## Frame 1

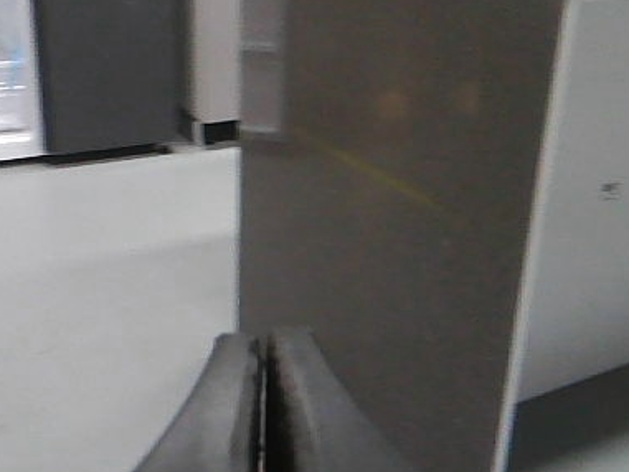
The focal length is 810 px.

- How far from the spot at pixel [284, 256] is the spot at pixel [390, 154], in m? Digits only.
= 0.42
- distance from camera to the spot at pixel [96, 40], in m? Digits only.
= 2.73
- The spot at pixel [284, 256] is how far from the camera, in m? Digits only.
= 1.62
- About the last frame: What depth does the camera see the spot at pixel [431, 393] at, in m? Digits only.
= 1.31
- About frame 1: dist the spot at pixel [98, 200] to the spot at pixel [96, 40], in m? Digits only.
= 0.58
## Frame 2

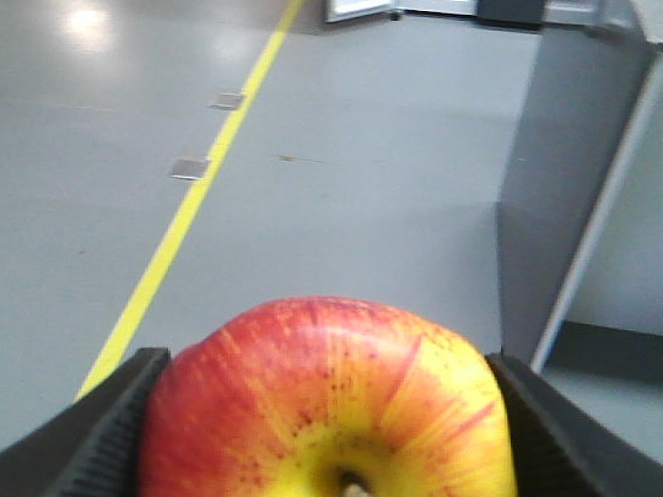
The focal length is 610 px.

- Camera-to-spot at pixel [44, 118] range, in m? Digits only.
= 2.27
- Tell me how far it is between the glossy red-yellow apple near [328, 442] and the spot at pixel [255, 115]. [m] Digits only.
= 2.28
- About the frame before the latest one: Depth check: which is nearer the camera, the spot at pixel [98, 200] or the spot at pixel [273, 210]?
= spot at pixel [273, 210]
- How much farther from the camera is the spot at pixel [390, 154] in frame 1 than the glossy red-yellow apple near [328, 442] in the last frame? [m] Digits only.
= 1.17
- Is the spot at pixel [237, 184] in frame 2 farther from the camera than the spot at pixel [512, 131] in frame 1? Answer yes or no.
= yes
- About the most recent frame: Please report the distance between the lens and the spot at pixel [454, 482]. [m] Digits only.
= 0.07
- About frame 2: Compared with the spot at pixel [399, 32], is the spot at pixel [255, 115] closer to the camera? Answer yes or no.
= yes
